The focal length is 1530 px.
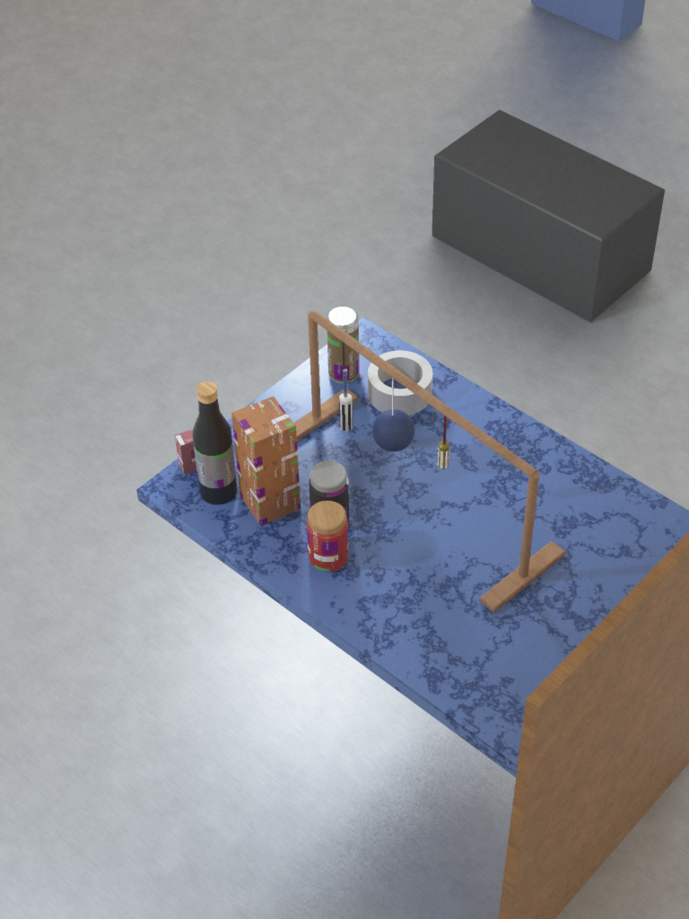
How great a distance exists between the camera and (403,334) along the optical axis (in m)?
3.634

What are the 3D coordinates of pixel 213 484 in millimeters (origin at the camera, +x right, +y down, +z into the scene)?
(-206, 39, 2401)

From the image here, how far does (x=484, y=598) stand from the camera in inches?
90.08

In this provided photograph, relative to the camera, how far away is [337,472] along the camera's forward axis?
7.662ft

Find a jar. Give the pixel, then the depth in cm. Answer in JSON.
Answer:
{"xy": [327, 536], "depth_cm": 227.8}

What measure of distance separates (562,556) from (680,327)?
1441 mm

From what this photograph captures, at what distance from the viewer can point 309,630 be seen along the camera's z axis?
3.054 meters

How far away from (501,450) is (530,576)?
24.1 cm

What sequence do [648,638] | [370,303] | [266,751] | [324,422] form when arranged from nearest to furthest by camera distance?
[648,638] < [324,422] < [266,751] < [370,303]

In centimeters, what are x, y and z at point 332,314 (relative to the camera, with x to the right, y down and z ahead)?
(-2.0, -24.0, 253.8)

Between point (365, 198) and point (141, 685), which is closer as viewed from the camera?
point (141, 685)

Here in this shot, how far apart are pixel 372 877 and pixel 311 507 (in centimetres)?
77.7

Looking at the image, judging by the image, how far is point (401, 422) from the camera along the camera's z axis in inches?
92.86

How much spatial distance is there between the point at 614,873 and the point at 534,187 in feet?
5.381

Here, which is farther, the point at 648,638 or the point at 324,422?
the point at 324,422

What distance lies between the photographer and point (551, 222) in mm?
3542

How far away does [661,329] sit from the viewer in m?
3.630

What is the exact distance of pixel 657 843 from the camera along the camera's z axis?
272.6cm

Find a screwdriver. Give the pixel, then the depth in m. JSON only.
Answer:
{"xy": [443, 450], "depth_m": 2.294}
